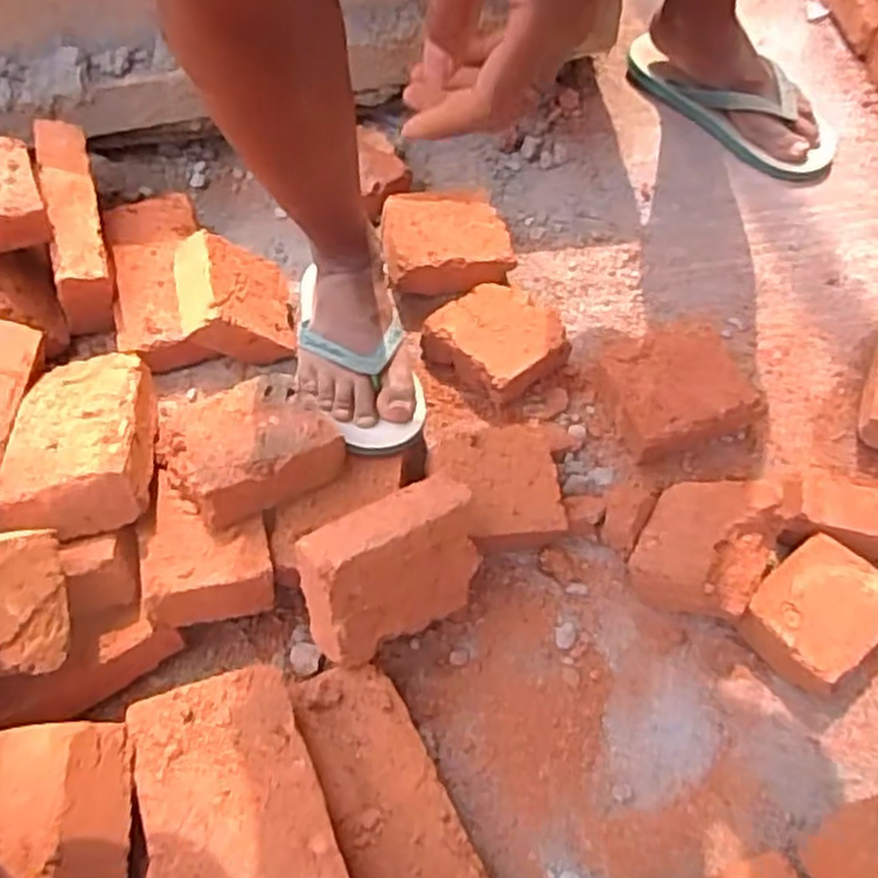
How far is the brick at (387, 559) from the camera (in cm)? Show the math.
Endpoints: (306, 612), (470, 531)
Physical size ≈ 14.4 cm
Size in pixels = √((470 − 306)² + (612 − 531)²) = 183 px
Focal length ≈ 810 px
Depth = focal length × physical size / size in pixels = 810 × 14.4 / 183 = 63.7 cm
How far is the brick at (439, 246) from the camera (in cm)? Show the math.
Endpoints: (381, 247), (513, 247)
Physical size ≈ 13.9 cm
Size in pixels = 513 − 381 = 132 px
Depth = focal length × physical size / size in pixels = 810 × 13.9 / 132 = 85.3 cm
